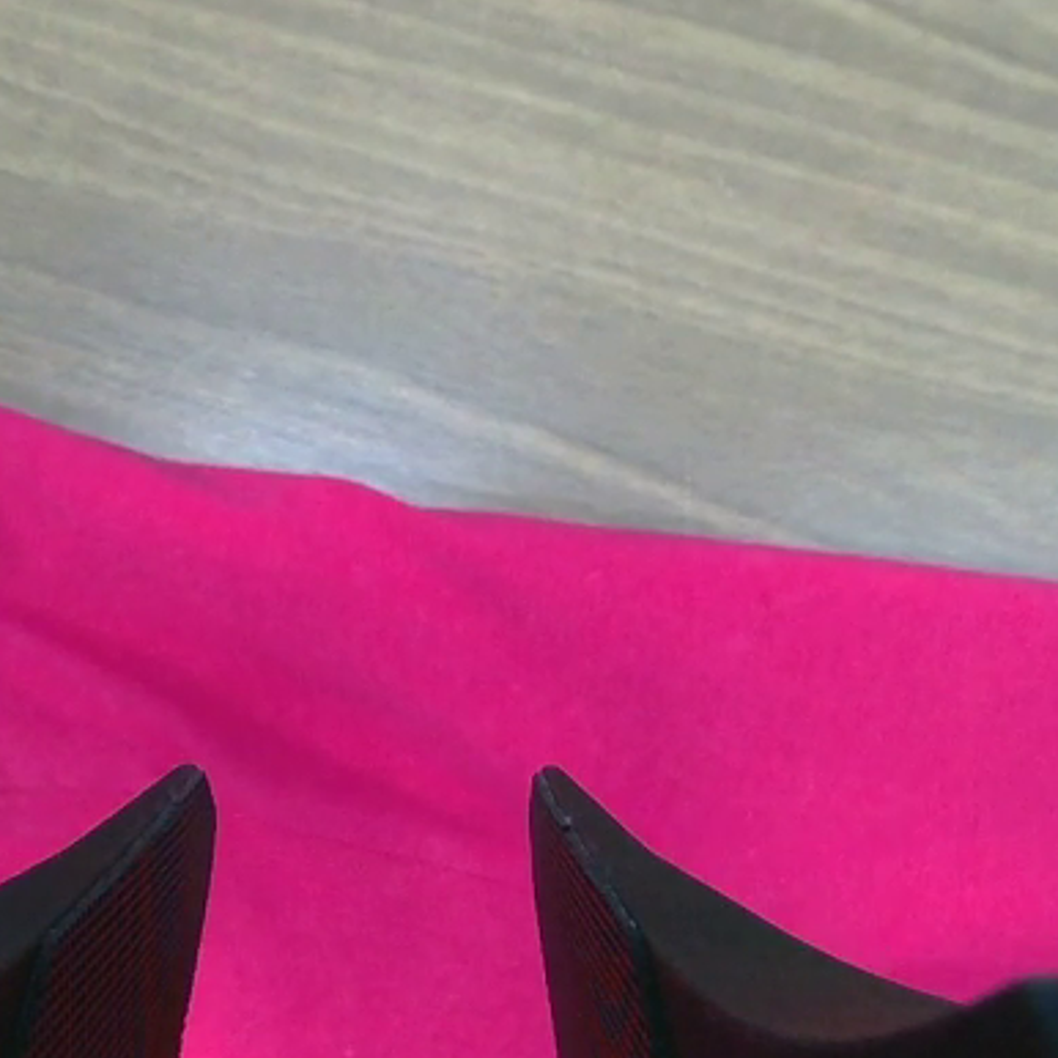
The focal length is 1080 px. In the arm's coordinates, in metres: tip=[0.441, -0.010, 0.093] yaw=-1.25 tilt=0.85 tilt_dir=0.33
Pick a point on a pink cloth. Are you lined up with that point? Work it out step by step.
Pink cloth: pixel (979, 782)
Spot straight below the gripper: (383, 741)
Offset right in the image ≈ 0.119 m
Offset up in the image ≈ -0.009 m
Image right, in the arm's axes = (cos(yaw), sin(yaw)) = (cos(-1.25), sin(-1.25)) = (0.315, -0.949)
Image up, in the arm's axes = (-sin(yaw), cos(yaw)) = (0.949, 0.315)
Move = offset right × image right + offset up × image up = 0.119 × (0.315, -0.949) + (-0.009) × (0.949, 0.315) = (0.029, -0.116) m
New position = tip + move = (0.441, -0.010) + (0.029, -0.116) = (0.470, -0.126) m
Length of the move = √(0.029² + (-0.116)²) = 0.120 m
Lined up (within 0.02 m)? 0.120 ≥ 0.02, so no
